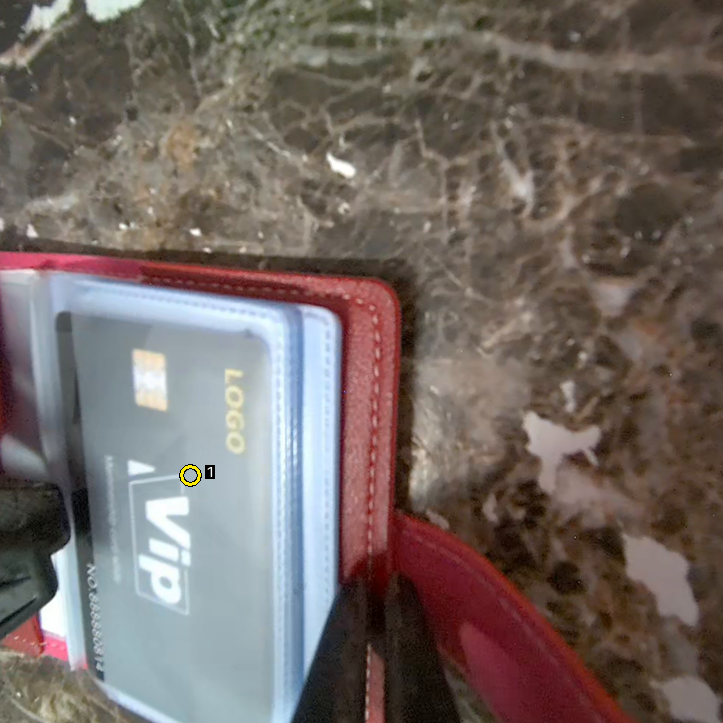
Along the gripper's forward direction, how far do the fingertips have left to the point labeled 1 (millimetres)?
13 mm
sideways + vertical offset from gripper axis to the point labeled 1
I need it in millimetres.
Left 35 mm; up 19 mm
